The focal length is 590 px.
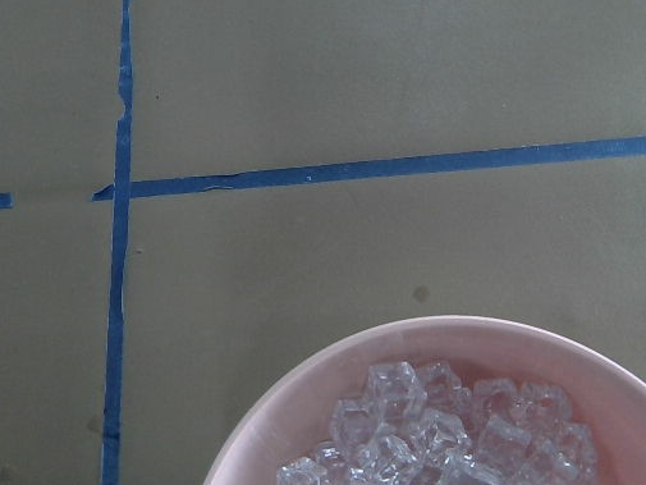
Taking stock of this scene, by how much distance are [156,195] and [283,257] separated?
8.7 cm

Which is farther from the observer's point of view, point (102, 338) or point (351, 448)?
point (102, 338)

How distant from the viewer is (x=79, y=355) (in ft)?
1.132

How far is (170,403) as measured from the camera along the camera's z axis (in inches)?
13.07

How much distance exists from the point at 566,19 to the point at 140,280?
0.289 m

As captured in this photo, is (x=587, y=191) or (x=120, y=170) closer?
(x=587, y=191)

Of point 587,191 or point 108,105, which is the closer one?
point 587,191

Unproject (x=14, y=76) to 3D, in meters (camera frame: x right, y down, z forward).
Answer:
(-0.200, -0.108, 0.385)

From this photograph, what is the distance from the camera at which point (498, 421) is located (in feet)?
0.864

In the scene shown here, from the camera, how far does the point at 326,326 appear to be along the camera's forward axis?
326mm

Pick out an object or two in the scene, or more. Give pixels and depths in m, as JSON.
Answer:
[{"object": "pink bowl", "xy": [273, 428], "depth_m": 0.244}]

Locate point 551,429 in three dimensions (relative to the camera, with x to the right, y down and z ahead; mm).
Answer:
(101, 82, 260)

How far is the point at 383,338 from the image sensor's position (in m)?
0.228

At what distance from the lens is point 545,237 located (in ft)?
1.033

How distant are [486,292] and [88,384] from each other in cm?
22.8

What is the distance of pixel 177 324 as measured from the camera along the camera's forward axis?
339 millimetres

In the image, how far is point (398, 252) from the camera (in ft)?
1.071

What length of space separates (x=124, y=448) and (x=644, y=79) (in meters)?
0.352
